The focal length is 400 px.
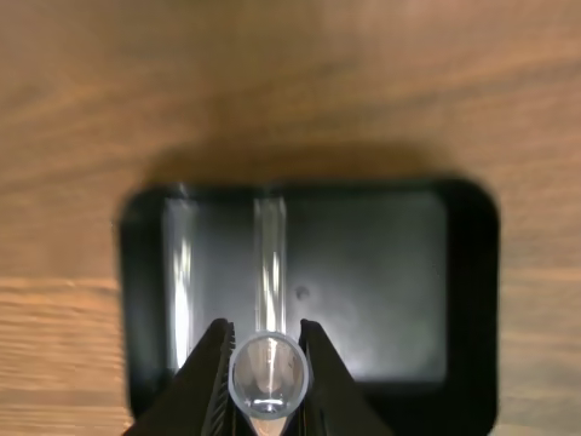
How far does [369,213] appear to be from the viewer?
0.748 feet

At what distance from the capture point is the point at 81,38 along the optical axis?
0.238 m

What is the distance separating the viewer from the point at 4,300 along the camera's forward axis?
0.804ft

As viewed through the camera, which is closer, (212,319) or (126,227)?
(126,227)

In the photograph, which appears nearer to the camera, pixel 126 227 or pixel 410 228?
pixel 126 227

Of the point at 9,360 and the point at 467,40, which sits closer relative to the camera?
the point at 467,40

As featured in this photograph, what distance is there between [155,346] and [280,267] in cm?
8.5

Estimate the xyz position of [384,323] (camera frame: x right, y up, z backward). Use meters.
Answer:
(0.053, -0.061, -0.230)

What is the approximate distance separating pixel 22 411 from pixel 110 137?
0.189 m

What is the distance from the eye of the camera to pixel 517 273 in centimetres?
22.8

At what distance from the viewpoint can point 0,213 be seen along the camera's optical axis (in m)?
0.244

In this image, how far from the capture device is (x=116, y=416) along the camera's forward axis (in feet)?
0.799

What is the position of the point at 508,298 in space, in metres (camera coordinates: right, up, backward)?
(0.123, -0.046, -0.229)

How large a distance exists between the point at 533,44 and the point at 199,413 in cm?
25.2

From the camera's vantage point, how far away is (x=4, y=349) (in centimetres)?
24.6

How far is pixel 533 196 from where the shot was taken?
0.743 ft

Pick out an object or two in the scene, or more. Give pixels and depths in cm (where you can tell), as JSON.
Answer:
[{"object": "clear test tube", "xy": [269, 368]}, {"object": "black tray", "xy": [469, 304], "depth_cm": 21.2}]

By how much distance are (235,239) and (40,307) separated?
13.6cm
